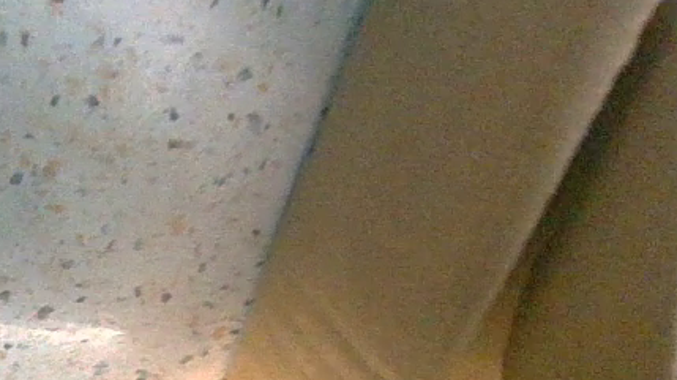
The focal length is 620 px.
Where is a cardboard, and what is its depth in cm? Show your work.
Pixel: (412, 262)
Endpoints: (299, 179), (674, 325)
Apparent span = √((674 − 299)² + (325 − 179)²) = 402 px
Physical span ≈ 7.4 cm
Distance from the camera = focal length × physical span ÷ apparent span = 620 × 7.4 ÷ 402 = 11.4 cm
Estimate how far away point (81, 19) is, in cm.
9.5
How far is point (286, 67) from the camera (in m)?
0.120
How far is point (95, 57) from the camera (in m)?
0.099
